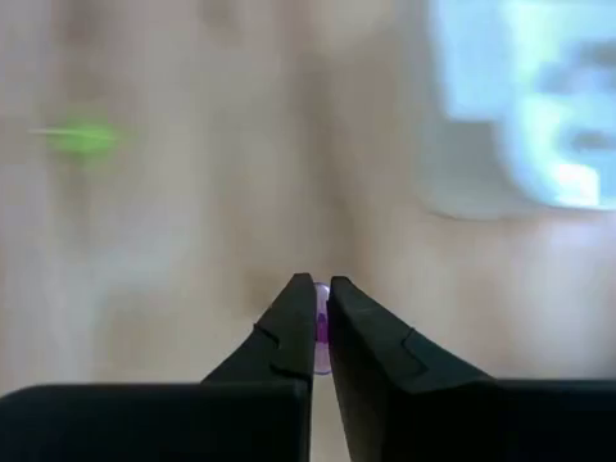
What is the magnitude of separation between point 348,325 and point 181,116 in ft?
0.505

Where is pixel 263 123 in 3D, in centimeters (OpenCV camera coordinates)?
(-2.2, -5.4, 20.7)

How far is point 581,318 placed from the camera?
0.239 meters

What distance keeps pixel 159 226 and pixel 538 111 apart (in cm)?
21.6

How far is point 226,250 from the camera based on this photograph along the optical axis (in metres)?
0.196

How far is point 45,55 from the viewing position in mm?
185

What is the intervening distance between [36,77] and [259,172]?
0.363 ft

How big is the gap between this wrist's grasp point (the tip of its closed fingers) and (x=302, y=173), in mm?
110

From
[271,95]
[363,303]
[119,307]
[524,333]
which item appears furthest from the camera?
[524,333]

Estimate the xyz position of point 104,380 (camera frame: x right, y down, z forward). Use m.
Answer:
(-0.089, 0.065, 0.178)

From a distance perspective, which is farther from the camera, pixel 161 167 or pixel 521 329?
pixel 521 329

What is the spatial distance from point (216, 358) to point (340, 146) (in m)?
0.120

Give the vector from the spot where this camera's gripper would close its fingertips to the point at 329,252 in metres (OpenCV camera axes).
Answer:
(0.004, -0.007, 0.098)

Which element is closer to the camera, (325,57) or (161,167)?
(161,167)

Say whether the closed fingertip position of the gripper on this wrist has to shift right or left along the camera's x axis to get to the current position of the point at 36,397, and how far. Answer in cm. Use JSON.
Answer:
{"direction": "left", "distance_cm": 2.8}

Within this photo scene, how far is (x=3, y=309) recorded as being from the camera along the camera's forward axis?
0.560ft

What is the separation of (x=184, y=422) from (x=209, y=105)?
0.188 metres

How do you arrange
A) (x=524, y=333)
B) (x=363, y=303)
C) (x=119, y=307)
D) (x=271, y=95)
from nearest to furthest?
(x=363, y=303), (x=119, y=307), (x=271, y=95), (x=524, y=333)

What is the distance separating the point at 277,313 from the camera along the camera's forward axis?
8.1 cm

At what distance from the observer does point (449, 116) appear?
228 millimetres

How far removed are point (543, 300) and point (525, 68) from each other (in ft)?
0.433

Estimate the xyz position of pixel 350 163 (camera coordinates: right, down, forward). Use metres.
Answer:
(0.022, -0.035, 0.215)

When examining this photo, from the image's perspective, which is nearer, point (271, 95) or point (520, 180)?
point (271, 95)

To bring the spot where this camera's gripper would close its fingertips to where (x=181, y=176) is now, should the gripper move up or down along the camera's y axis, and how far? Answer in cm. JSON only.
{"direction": "up", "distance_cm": 4.4}

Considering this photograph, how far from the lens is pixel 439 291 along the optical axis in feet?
0.721

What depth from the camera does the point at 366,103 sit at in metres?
0.221

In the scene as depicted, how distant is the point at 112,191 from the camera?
18.6 cm
